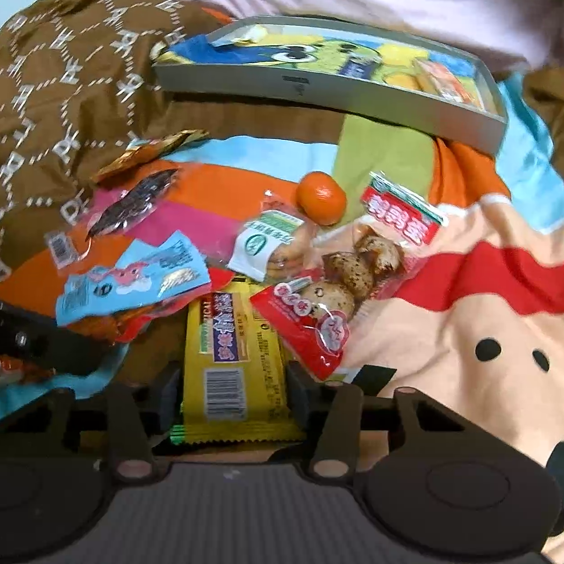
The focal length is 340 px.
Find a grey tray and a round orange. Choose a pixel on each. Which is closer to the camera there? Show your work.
Grey tray: pixel (479, 129), depth ≈ 18.5 cm
Round orange: pixel (319, 196), depth ≈ 20.6 cm
Comparison: 18.5 < 20.6
Closer to the camera: grey tray
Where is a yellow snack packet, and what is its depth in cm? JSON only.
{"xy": [234, 375], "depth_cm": 13.3}
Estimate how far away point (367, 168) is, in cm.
22.3
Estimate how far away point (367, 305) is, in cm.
17.6
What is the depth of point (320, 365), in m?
0.159
